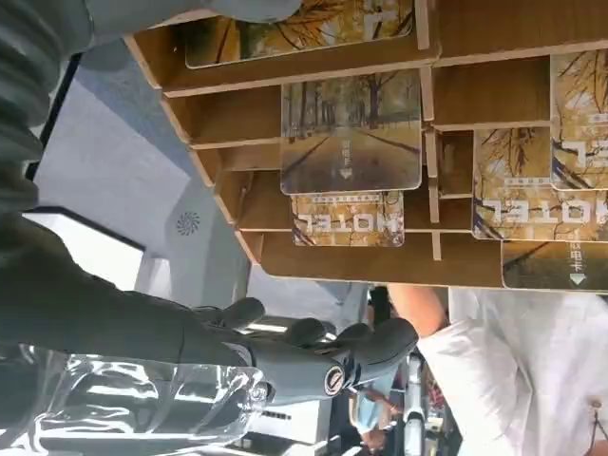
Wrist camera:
Straight-line distance, the spot at 495,42 to the spot at 323,206?
(1) 16.5 inches
(2) 34.3 inches
(3) 7.9 inches
(4) 3.8 inches
-> 4
Straight-line distance, the spot at 375,203 to the spot at 217,77?
(1) 3.3 inches
(2) 1.7 inches
-> 1
Straight-line distance, the spot at 472,354 to the spot at 395,43?
(1) 29.2 inches
(2) 75.5 inches
(3) 46.9 inches
-> 1
Give the depth of the spot at 566,159 relative to the camera.
(1) 5.1 inches
(2) 10.6 inches
-> 1
